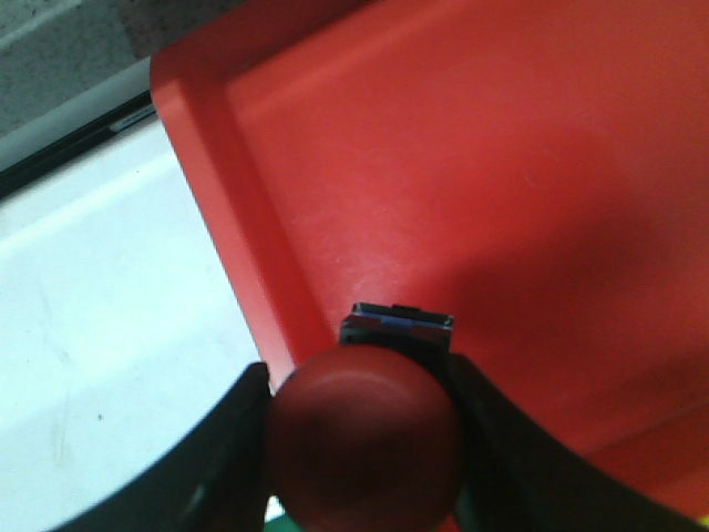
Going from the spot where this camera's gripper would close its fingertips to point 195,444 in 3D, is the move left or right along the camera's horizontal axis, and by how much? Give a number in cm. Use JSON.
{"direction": "left", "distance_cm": 2.5}

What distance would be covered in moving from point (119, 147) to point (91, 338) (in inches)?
3.49

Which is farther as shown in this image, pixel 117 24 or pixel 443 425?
pixel 117 24

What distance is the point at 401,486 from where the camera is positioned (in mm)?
87

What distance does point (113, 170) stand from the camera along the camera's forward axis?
0.255 metres

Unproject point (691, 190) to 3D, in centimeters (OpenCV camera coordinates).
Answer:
(13.1, -2.5, 21.5)

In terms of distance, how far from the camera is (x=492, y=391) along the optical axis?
0.097m

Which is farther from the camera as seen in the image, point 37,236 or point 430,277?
point 37,236

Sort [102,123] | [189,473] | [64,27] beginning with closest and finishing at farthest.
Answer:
[189,473], [64,27], [102,123]

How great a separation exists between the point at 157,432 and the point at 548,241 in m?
0.187

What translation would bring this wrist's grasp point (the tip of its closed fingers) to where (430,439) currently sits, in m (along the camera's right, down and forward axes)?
(0.011, -0.002, -0.029)

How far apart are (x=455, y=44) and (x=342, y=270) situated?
0.107 metres

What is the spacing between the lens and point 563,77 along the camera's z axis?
0.223m

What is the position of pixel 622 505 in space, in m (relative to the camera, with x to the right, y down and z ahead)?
(0.031, 0.029, 0.064)

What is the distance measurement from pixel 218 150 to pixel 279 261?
0.181 ft

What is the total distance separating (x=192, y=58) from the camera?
24.1 centimetres

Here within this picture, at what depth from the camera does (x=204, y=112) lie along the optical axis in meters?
0.240

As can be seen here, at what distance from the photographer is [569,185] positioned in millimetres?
220

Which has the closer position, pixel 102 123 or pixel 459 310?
pixel 459 310

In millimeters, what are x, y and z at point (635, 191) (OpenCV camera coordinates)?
(110, -25, 217)

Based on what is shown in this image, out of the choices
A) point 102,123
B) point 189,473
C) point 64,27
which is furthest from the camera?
point 102,123

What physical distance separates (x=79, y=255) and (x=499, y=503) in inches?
9.25

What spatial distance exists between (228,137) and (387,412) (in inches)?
7.14

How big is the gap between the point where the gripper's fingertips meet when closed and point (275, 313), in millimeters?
101

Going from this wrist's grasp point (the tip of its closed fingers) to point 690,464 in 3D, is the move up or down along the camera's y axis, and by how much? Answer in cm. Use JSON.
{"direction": "down", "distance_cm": 3.9}

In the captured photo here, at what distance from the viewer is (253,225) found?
22.8 cm

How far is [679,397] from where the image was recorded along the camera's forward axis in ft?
0.679
